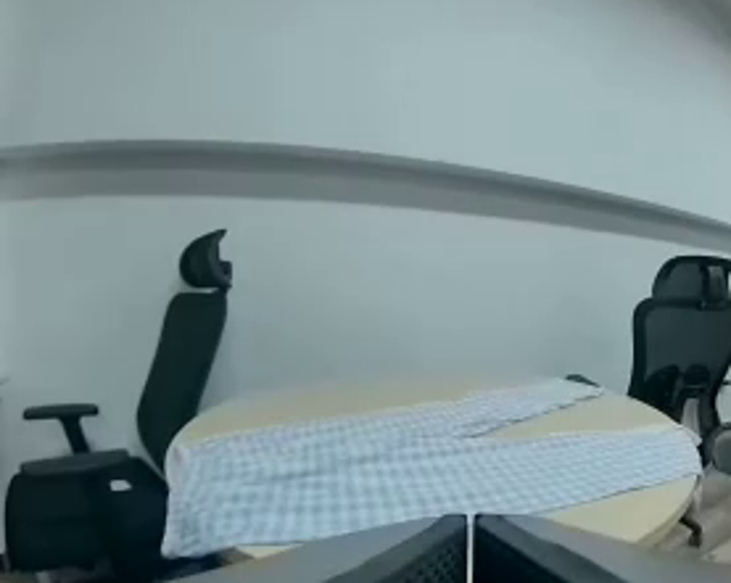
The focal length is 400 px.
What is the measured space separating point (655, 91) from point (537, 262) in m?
1.239

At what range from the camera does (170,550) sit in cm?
41.4

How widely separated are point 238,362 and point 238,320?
0.148 meters

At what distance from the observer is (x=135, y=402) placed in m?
1.354

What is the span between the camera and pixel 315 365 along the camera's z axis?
147.8 centimetres

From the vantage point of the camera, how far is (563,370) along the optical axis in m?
1.676

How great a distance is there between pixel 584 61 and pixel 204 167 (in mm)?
1709

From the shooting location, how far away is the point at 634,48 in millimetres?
1641

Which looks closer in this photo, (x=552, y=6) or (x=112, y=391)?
(x=112, y=391)

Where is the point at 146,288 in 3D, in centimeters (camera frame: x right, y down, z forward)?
(-76.5, -1.6, 137.9)

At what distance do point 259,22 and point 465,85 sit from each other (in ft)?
2.606

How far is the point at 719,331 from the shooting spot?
1019mm

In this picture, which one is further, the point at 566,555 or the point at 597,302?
the point at 597,302

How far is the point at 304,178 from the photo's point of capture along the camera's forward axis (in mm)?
1489

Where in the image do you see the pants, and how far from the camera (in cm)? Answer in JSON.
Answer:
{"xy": [413, 452], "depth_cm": 57.6}

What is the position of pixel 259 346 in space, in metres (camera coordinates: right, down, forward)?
(-0.379, 0.193, 1.444)

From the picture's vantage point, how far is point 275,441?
64.3 cm

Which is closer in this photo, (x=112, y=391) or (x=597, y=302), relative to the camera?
(x=112, y=391)
